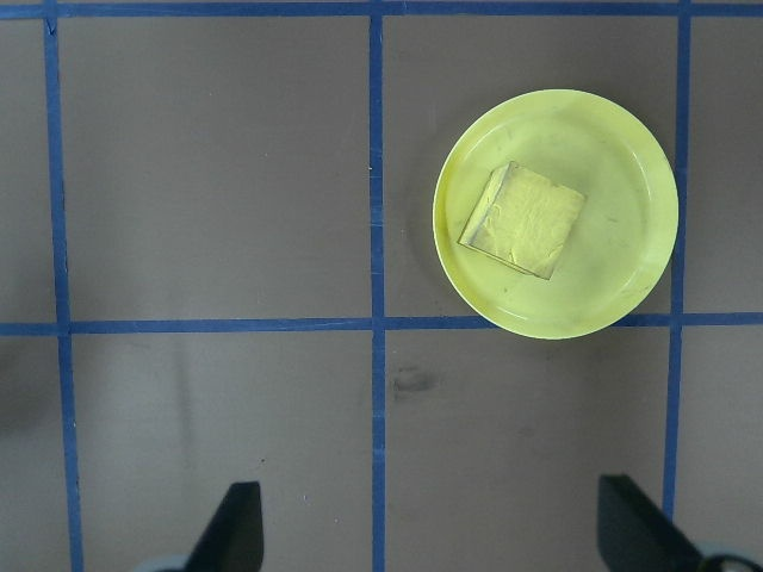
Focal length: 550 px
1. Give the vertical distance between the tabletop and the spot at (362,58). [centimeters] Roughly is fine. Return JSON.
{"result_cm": 0}
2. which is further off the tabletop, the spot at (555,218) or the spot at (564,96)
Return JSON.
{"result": "spot at (555,218)"}
